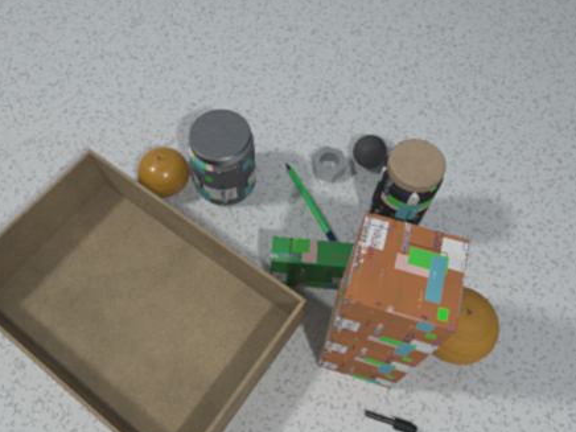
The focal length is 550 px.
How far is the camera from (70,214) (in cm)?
64.8

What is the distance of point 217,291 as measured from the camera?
620 millimetres

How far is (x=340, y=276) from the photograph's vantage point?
1.936 ft

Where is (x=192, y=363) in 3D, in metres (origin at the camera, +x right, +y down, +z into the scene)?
(-0.101, 0.156, 0.583)

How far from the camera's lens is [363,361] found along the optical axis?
0.517m

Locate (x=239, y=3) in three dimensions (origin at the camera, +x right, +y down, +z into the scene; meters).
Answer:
(-0.074, -0.328, 0.828)

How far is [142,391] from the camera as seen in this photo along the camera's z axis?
56.9 cm

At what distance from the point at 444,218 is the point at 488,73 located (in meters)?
0.249

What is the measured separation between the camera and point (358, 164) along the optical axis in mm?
691

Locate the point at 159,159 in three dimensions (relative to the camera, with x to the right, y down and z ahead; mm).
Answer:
(-149, -66, 628)

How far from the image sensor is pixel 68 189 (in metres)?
0.616

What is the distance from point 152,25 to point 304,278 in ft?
1.513

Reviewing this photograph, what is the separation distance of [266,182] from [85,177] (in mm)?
217

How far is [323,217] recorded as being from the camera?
0.661 m

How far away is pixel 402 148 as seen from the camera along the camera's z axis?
1.792 ft

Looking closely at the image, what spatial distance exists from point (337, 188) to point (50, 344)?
14.77 inches
